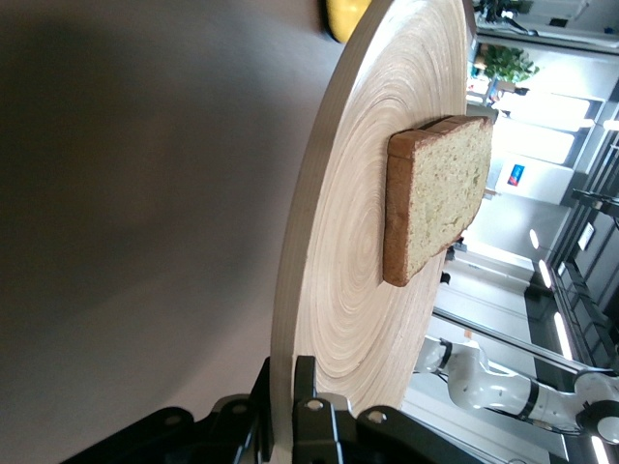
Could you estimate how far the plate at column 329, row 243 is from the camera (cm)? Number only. 17.4
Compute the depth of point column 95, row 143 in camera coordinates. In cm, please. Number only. 18.1
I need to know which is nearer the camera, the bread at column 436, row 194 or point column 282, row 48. bread at column 436, row 194
